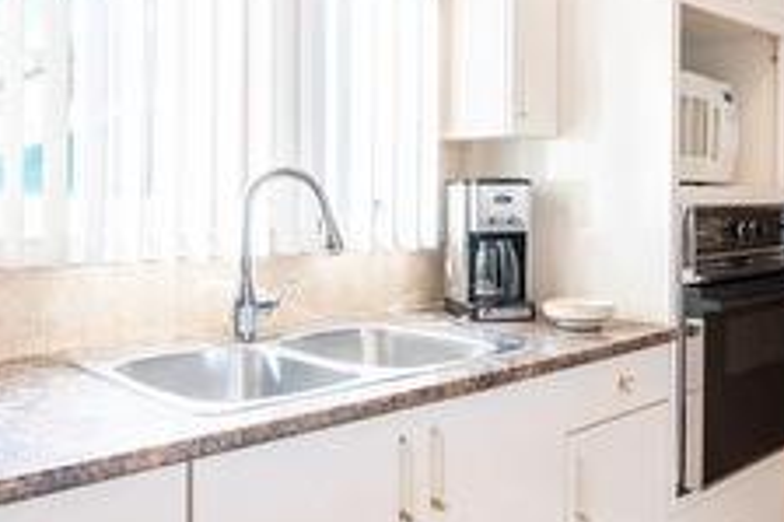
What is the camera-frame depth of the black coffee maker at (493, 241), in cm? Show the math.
Opposite edges: (488, 178), (488, 320)
Real size parallel to the image plane ≈ 37.5 cm
Size in the image = 320 - 178 = 142 px
Focal length ≈ 800 px
Depth = focal length × real size / size in the image = 800 × 37.5 / 142 = 211.3 cm
